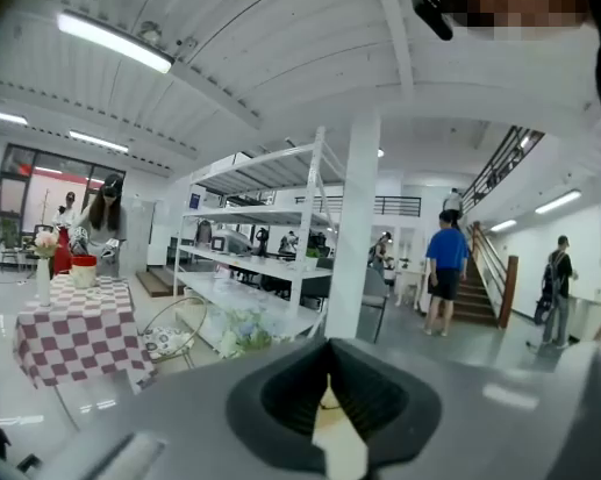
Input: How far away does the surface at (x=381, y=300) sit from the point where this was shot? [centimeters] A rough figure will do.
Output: Maybe 163 cm.
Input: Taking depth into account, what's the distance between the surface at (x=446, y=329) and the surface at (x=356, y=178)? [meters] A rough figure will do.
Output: It comes to 2.41 m.
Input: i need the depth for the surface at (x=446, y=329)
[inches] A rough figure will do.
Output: 70 in or so.
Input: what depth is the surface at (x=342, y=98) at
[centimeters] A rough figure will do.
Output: The surface at (x=342, y=98) sits about 160 cm away.
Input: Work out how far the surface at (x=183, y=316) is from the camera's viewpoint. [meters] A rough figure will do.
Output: Estimated at 1.90 m.
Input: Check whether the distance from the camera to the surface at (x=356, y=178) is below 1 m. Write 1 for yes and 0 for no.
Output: 0
